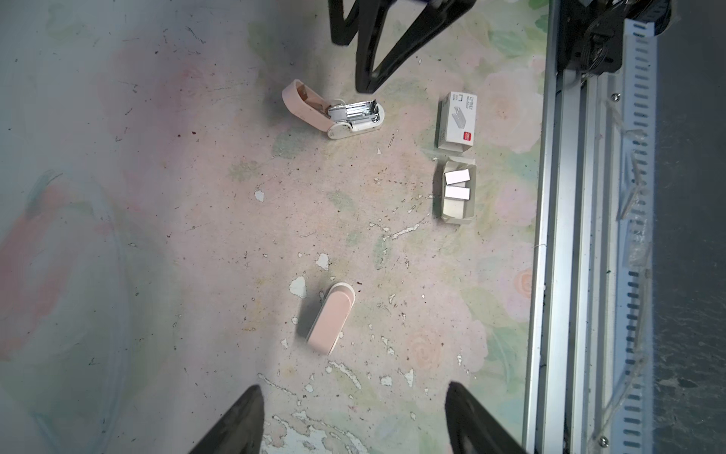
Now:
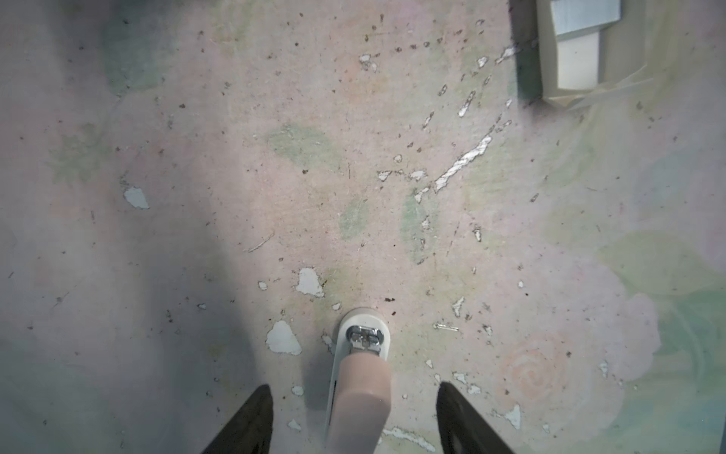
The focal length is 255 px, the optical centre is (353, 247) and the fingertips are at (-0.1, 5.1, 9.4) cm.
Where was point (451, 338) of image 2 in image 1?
[384, 314]
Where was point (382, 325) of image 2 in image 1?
[352, 292]
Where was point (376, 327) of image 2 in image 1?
[349, 292]
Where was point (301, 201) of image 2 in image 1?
[332, 223]
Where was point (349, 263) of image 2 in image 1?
[345, 258]
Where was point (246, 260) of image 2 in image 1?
[297, 240]
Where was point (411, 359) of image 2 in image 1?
[362, 320]
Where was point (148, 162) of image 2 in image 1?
[272, 184]
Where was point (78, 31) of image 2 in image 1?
[269, 131]
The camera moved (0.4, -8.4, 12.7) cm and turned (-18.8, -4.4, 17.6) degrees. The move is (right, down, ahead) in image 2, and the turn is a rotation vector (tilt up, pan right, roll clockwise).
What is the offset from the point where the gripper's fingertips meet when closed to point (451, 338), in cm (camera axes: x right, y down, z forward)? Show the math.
Match in image 1: (384, 314)
Lens distortion: small
Without the rotation = (384, 314) rotated by (18.8, 4.4, -17.6) degrees = (409, 215)
Parallax in y = 215 - 338 = -123 px
Pixels from centre = 215 - 247 = -32 px
Depth = (focal length × move down - pixels from centre × move ahead) / parallax = (255 × (-8.4) - (-32) × 12.7) / (-123) = (-2142 - (-406.4)) / (-123) = -1735.6 / (-123) = 14.1 cm
Right of the camera ≈ 5.4 cm
Down from the camera ≈ 4.7 cm
From the fingertips = (right, down, depth) - fingertips = (5.4, 4.7, 14.1) - (-0.1, 5.1, 9.4) = (5.5, -0.4, 4.7) cm
If I closed now, would that point be between the fingertips? no
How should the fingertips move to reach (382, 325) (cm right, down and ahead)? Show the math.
Match in image 1: (352, 292)
Lens distortion: small
Without the rotation = (352, 292) rotated by (18.8, 4.4, -17.6) degrees = (372, 204)
Parallax in y = 204 - 325 = -121 px
Pixels from centre = 204 - 247 = -43 px
Depth = (focal length × move down - pixels from centre × move ahead) / parallax = (255 × (-8.4) - (-43) × 12.7) / (-121) = (-2142 - (-546.1)) / (-121) = -1595.9 / (-121) = 13.2 cm
Right of the camera ≈ 1.5 cm
Down from the camera ≈ 3.7 cm
From the fingertips = (right, down, depth) - fingertips = (1.5, 3.7, 13.2) - (-0.1, 5.1, 9.4) = (1.6, -1.4, 3.8) cm
If I closed now, would that point be between the fingertips? no
